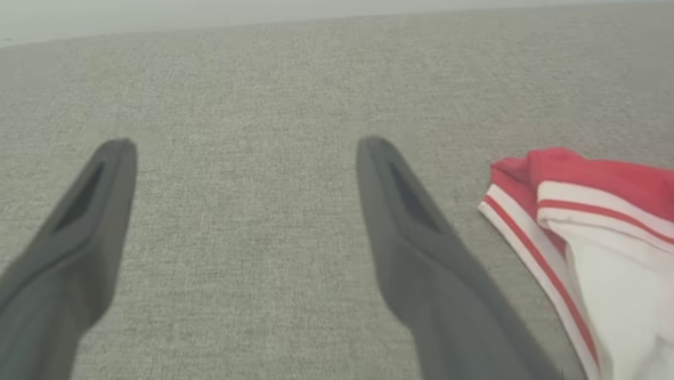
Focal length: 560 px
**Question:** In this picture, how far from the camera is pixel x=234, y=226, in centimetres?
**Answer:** 26.3cm from the camera.

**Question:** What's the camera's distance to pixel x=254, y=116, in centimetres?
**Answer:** Approximately 33.4cm.

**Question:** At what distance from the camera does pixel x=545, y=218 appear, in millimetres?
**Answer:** About 234mm.

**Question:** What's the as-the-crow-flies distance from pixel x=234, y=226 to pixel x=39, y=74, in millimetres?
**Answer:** It's about 254mm.

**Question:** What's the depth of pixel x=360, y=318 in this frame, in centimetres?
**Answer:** Estimated at 22.8cm.

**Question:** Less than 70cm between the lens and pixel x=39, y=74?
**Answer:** Yes.

